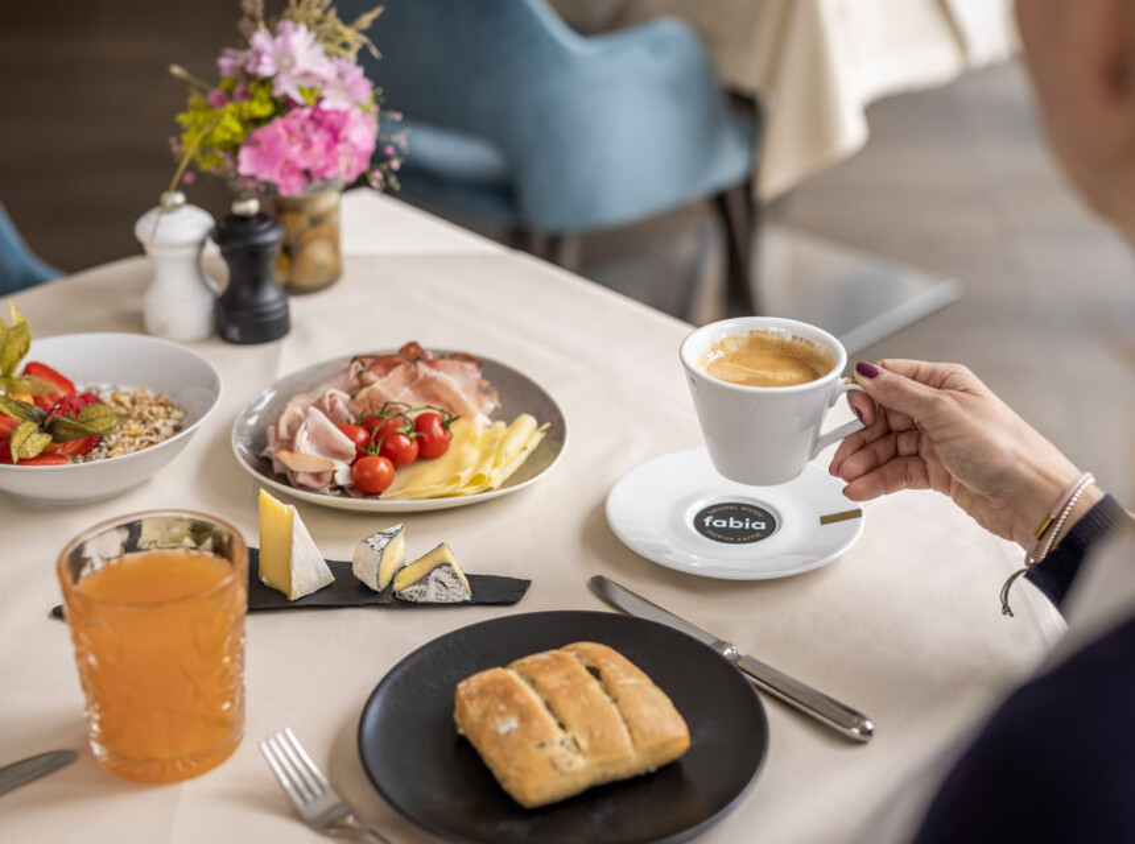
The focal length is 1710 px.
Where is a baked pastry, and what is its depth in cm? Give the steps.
Location: (568, 722)
Endpoints: (454, 719), (684, 722)
Apparent size = sqrt((684 - 454)^2 + (722 - 719)^2) = 230 px
True size: about 10.7 cm
Depth = focal length * true size / apparent size = 1710 * 10.7 / 230 = 79.6 cm
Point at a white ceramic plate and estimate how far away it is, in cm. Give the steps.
Location: (317, 373)
Endpoints: (232, 439), (565, 434)
Apparent size = sqrt((565 - 232)^2 + (439 - 434)^2) = 333 px
True size: about 21.8 cm
Depth = focal length * true size / apparent size = 1710 * 21.8 / 333 = 111.9 cm
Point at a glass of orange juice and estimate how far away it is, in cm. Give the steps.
Location: (159, 640)
Endpoints: (151, 513), (169, 780)
Apparent size = sqrt((169 - 151)^2 + (780 - 513)^2) = 268 px
True size: about 12.8 cm
Depth = focal length * true size / apparent size = 1710 * 12.8 / 268 = 81.7 cm
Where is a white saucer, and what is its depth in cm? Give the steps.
Location: (731, 520)
Endpoints: (607, 507), (861, 533)
Apparent size = sqrt((861 - 607)^2 + (533 - 507)^2) = 255 px
True size: about 15.1 cm
Depth = focal length * true size / apparent size = 1710 * 15.1 / 255 = 101.3 cm
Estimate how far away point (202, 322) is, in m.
1.27
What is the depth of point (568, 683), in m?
0.81
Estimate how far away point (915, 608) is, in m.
0.95
